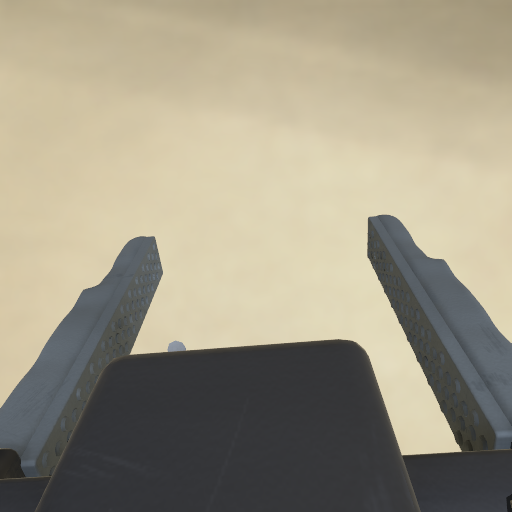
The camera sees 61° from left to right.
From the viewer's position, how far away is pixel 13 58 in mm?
722

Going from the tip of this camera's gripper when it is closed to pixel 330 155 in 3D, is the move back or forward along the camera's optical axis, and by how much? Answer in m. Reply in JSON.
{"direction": "forward", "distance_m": 0.545}

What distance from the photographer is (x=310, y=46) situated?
698 millimetres

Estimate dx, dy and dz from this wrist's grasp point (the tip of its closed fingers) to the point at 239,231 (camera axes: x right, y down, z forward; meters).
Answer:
(-0.030, -0.037, 0.564)

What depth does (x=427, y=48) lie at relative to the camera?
69.0 cm

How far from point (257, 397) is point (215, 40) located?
0.76 meters

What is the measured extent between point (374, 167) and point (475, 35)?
0.26m

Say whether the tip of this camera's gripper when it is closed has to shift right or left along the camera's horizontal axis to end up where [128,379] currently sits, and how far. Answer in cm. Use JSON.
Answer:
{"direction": "left", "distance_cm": 1.6}

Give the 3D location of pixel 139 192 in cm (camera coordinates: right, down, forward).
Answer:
(-19.8, -10.8, 73.4)

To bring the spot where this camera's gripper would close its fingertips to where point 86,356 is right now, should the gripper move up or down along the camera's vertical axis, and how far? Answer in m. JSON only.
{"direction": "down", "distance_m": 0.028}

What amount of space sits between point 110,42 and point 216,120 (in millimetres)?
216

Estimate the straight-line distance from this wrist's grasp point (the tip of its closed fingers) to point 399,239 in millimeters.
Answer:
52

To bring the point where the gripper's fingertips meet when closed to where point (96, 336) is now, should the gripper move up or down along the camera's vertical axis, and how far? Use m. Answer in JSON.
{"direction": "down", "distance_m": 0.025}

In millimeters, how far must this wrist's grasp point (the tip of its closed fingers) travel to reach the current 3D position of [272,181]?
567

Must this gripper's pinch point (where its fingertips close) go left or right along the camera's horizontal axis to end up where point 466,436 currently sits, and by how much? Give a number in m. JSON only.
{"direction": "right", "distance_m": 0.040}

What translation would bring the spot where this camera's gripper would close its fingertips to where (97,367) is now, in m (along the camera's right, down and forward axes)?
(-0.042, 0.032, -0.062)

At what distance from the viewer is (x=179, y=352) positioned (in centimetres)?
5.1

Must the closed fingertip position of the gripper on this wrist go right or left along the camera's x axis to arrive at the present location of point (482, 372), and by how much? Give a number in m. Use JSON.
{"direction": "right", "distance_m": 0.042}

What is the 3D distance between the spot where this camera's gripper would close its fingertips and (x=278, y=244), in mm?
564

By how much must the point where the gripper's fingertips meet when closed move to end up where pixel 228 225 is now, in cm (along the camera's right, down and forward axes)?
(-4.9, -4.8, 56.4)
